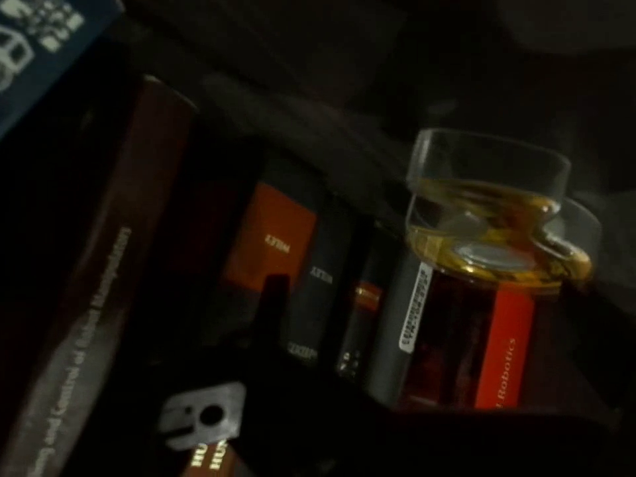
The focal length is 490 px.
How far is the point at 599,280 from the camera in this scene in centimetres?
20.7

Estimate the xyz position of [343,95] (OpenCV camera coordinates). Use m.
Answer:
(0.007, -0.040, 0.136)

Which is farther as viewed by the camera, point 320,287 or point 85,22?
point 320,287

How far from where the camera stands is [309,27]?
0.114m

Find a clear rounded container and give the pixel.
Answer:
(492, 212)

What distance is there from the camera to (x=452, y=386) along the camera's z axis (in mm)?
221

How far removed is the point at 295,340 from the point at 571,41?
0.138 metres

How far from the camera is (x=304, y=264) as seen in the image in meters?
0.192

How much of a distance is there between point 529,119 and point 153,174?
0.384ft

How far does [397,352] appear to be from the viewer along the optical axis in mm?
215

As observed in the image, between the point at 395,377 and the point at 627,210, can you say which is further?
the point at 395,377

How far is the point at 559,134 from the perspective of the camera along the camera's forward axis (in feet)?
0.395

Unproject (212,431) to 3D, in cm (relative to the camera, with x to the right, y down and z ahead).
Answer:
(-2.5, 4.6, 11.6)

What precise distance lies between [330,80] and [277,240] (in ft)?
0.221

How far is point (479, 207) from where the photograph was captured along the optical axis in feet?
0.444

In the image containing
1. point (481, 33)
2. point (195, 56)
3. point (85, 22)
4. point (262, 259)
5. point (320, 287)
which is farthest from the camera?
point (320, 287)

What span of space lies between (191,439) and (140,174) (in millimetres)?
88

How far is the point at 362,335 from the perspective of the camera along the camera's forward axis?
20.8 cm
